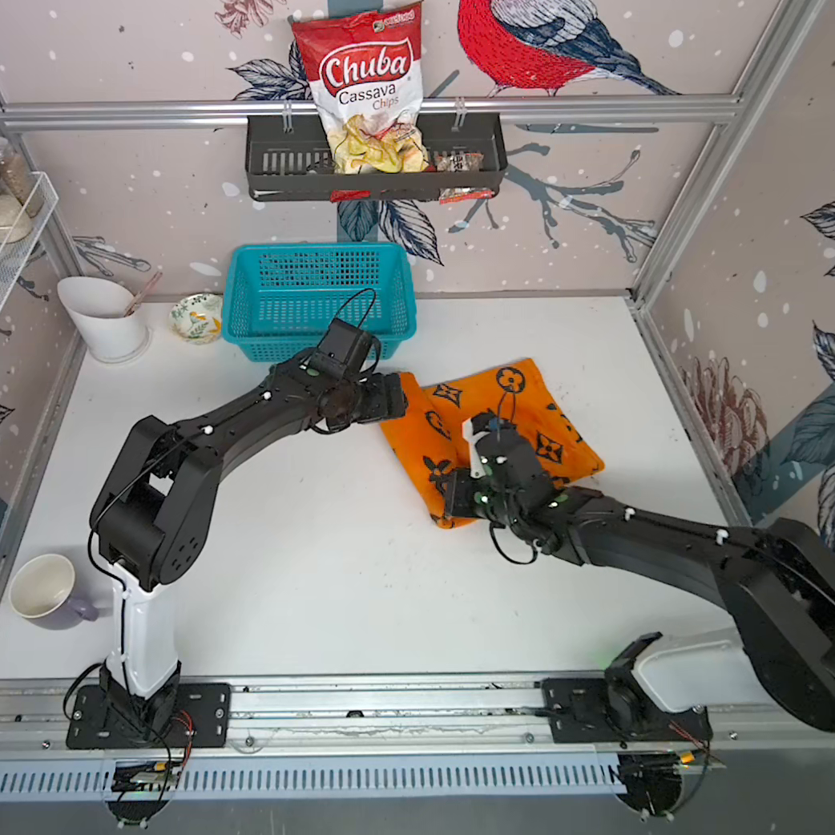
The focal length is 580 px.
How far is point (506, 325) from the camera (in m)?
1.20
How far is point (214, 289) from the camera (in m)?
1.26
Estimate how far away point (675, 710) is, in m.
0.61
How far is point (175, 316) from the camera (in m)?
1.16
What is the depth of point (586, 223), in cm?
118.4
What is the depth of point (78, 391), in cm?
111.1
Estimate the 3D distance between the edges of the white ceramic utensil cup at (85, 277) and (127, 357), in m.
0.17
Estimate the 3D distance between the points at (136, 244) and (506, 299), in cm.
78.4
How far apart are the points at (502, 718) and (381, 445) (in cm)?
41.4
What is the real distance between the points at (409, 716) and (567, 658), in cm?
23.4
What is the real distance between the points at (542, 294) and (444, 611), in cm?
71.6
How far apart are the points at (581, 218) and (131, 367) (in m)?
0.94
